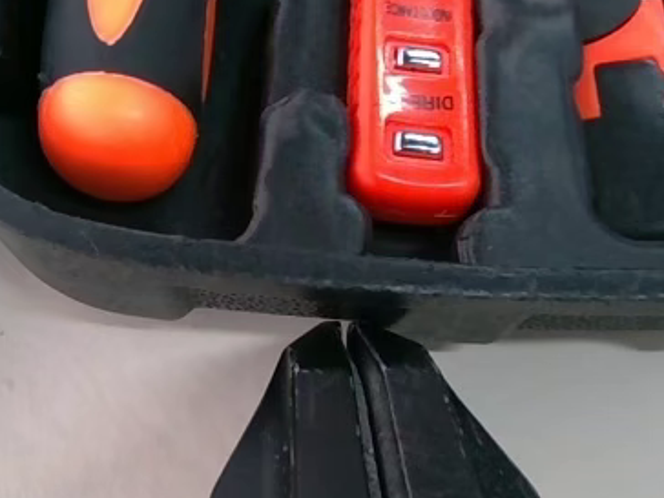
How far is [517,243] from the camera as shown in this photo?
9.6 cm

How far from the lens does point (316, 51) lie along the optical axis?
0.112 m

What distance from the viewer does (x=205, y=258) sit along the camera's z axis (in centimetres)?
7.7

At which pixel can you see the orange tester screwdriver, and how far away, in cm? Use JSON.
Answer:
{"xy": [411, 42], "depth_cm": 11.4}

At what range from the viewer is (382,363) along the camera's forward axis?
8.2 cm

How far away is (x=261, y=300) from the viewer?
0.084 meters

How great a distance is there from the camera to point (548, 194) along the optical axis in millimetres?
101

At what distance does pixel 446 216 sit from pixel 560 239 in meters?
0.016

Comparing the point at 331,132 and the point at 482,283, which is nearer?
the point at 482,283

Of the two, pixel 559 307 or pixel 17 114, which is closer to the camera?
pixel 559 307

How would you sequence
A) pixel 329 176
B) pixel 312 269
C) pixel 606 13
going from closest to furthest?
1. pixel 312 269
2. pixel 329 176
3. pixel 606 13

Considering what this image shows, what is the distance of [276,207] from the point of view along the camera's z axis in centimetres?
9.6

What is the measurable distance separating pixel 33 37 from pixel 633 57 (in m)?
0.090

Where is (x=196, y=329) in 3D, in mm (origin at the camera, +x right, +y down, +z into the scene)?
(-20, 12, 107)

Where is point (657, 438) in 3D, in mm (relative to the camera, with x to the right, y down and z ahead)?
(47, 28, 106)

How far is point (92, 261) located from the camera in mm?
79

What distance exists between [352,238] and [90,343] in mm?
42
